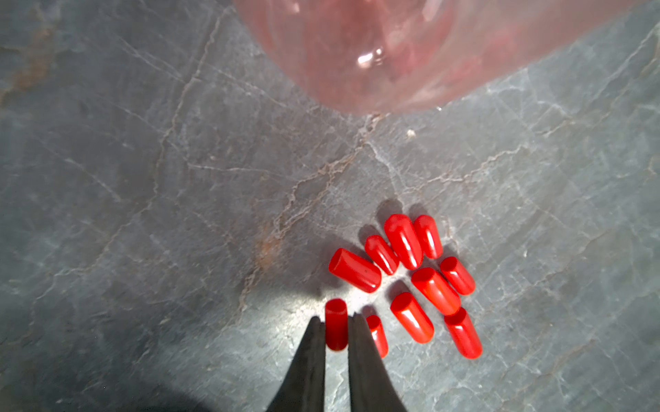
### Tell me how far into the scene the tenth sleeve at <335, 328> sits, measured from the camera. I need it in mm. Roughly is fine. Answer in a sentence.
The tenth sleeve at <335, 328> sits about 88 mm away.

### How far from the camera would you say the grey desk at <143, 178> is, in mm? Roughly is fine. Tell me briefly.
Around 87 mm.

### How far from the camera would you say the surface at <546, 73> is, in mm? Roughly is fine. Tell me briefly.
Roughly 99 mm.

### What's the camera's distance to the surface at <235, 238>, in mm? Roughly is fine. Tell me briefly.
96 mm.

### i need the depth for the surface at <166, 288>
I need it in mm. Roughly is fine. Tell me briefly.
Roughly 97 mm.

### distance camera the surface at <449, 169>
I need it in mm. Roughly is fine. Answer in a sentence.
It's roughly 102 mm from the lens.

